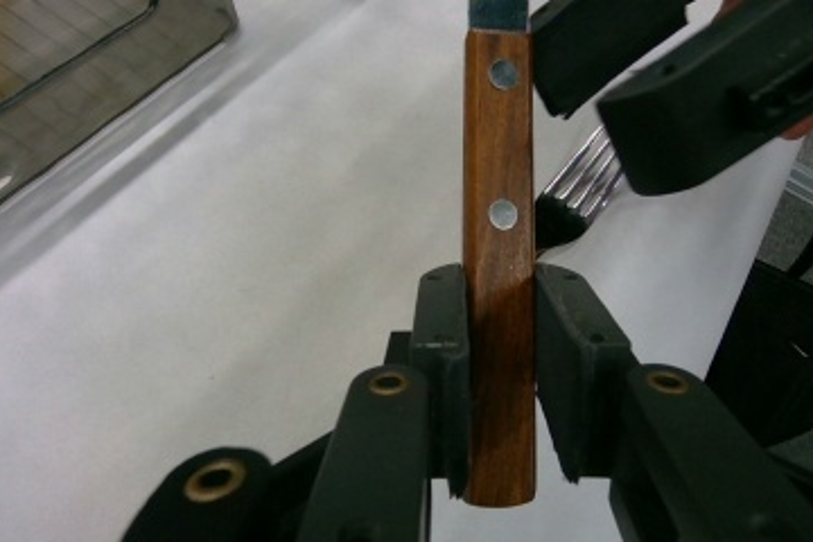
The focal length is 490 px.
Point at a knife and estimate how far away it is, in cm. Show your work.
Location: (500, 260)
Edge pixels: (464, 254), (534, 254)
Apparent span = 534 − 464 = 70 px
Physical span ≈ 1.3 cm
Depth = focal length × physical span / apparent span = 490 × 1.3 / 70 = 9.1 cm
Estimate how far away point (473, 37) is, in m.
0.091
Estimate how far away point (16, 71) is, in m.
0.193
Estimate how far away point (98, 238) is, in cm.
17.5
